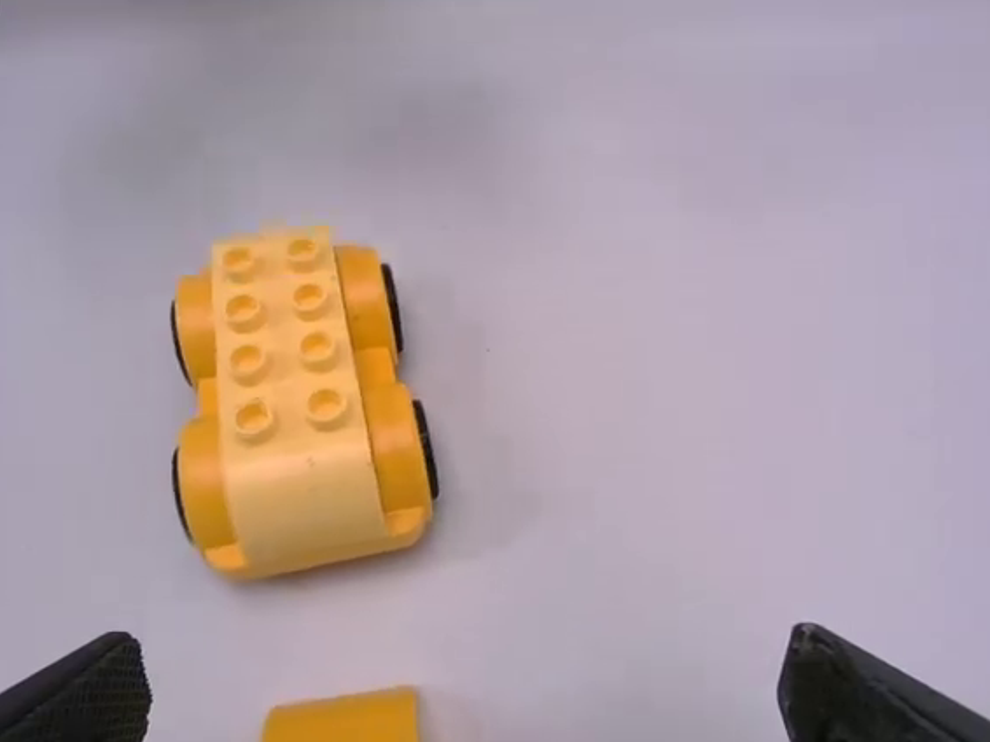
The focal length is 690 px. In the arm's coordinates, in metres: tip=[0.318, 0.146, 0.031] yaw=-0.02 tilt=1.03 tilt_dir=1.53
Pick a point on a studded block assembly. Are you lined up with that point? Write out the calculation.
Studded block assembly: at (301, 468)
Spot straight below the gripper: (454, 740)
Offset right in the picture: about -0.033 m
Offset up in the picture: about 0.049 m
Picture right, in the arm's axes = (cos(yaw), sin(yaw)) = (cos(-0.02), sin(-0.02)) = (1.000, -0.020)
Picture up, in the arm's axes = (-sin(yaw), cos(yaw)) = (0.020, 1.000)
Move = offset right * picture right + offset up * picture up = -0.033 * (1.000, -0.020) + 0.049 * (0.020, 1.000) = (-0.032, 0.050) m
New position = tip + move = (0.318, 0.146) + (-0.032, 0.050) = (0.286, 0.196) m
Distance to move = sqrt((-0.032)^2 + 0.050^2) = 0.059 m
Lined up (within 0.02 m)? 0.059 >= 0.02, so no
